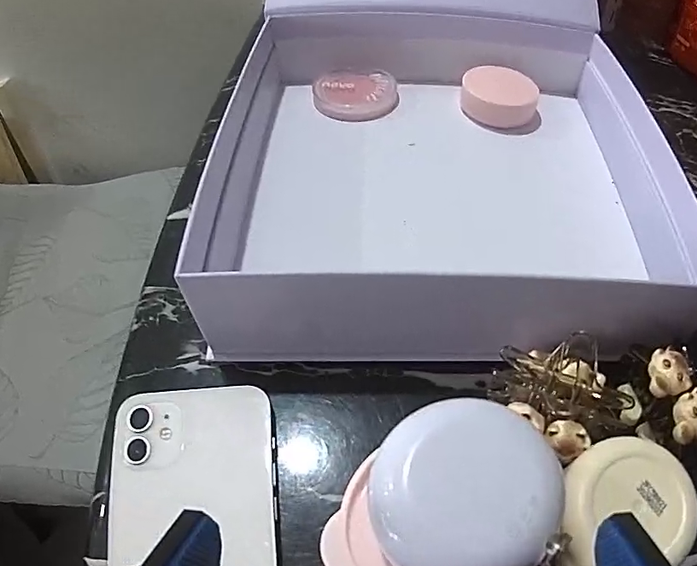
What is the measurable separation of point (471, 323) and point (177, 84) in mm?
591

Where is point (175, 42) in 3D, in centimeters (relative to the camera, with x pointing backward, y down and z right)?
(-58.4, -30.6, -21.9)

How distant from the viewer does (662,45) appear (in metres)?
0.391

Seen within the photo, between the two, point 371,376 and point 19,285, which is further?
point 19,285

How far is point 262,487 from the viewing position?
0.181 metres

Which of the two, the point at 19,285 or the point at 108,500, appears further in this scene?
the point at 19,285

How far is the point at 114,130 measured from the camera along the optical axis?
69.3 cm

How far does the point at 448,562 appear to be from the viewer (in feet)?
0.327

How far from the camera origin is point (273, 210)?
10.52 inches

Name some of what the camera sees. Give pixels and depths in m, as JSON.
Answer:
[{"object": "lavender-lidded jar", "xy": [465, 503], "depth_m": 0.106}, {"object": "open gift box", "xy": [453, 323], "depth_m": 0.192}]

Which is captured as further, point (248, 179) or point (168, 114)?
point (168, 114)

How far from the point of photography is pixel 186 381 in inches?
8.49

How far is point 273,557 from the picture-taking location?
166 millimetres

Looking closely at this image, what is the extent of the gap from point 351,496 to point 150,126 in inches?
26.88

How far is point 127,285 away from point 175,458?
45.5 cm

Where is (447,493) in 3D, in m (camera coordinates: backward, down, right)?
(-0.107, 0.046, 0.021)

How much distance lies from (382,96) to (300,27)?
0.230ft

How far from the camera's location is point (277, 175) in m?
0.283
